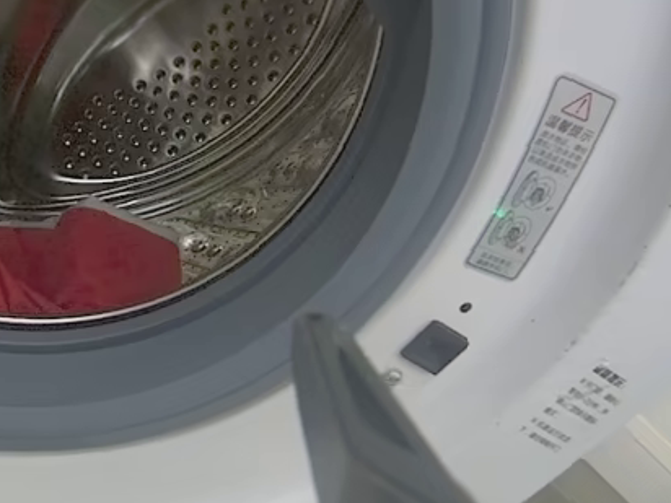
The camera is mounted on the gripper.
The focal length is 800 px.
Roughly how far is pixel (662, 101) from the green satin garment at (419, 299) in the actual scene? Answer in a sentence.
I can't find the green satin garment in this picture.
